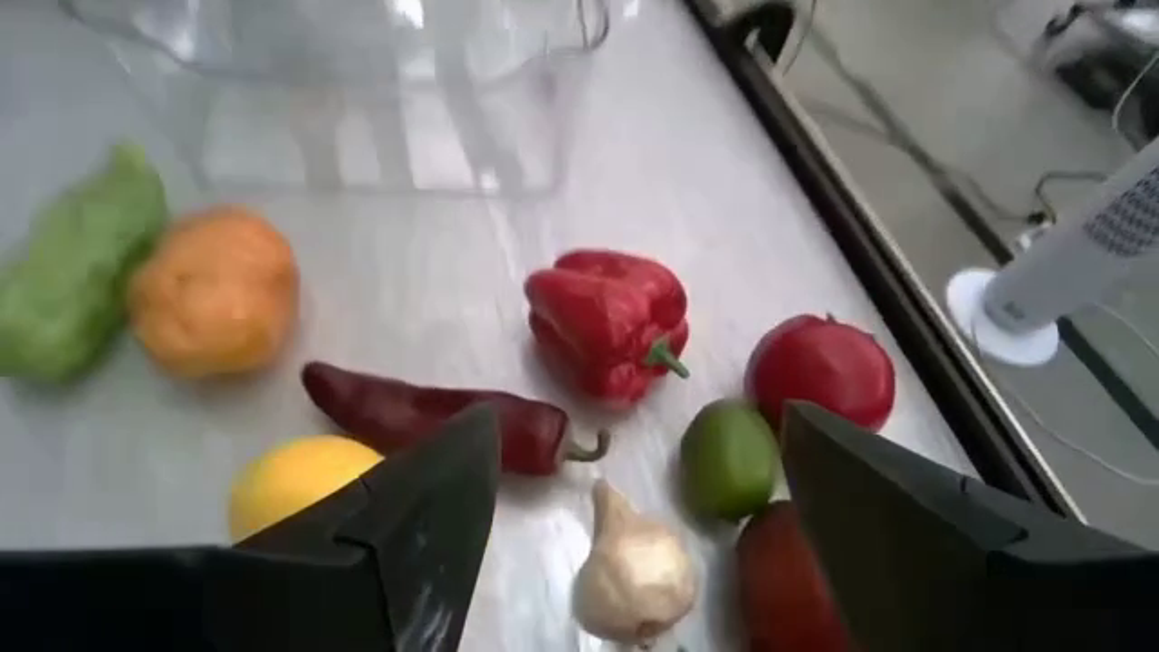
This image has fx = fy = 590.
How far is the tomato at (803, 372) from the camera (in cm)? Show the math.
Physical span: about 7.2 cm
Edges: (744, 373), (893, 371)
Span in pixels = sqrt((893 - 744)^2 + (373 - 371)^2) = 149 px
Distance = focal length * physical span / span in pixels = 590 * 7.2 / 149 = 28.5 cm
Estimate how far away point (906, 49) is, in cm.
227.0
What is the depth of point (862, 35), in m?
2.293
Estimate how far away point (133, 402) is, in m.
0.286
